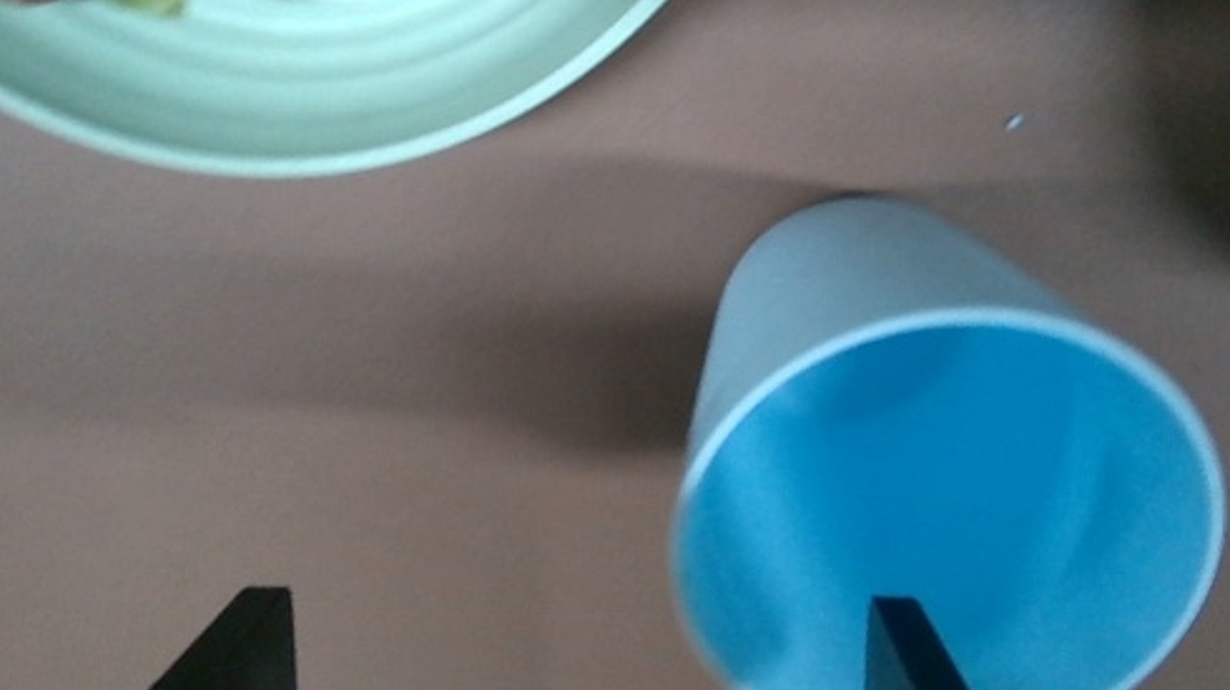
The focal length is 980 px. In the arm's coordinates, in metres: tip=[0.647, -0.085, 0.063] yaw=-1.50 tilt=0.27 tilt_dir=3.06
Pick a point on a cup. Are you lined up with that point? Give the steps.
Cup: pixel (917, 430)
Spot straight below the gripper: (609, 445)
Error right in the image ≈ 0.068 m
Error up in the image ≈ 0.010 m
Image right, in the arm's axes = (cos(yaw), sin(yaw)) = (cos(-1.50), sin(-1.50)) = (0.071, -0.997)
Image up, in the arm's axes = (-sin(yaw), cos(yaw)) = (0.997, 0.071)
Move = error right · image right + error up · image up = 0.068 · (0.071, -0.997) + 0.010 · (0.997, 0.071) = (0.015, -0.067) m
New position = tip + move = (0.647, -0.085) + (0.015, -0.067) = (0.662, -0.152) m
Length of the move = √(0.015² + (-0.067)²) = 0.069 m
Lined up (within 0.02 m)? 0.069 ≥ 0.02, so no
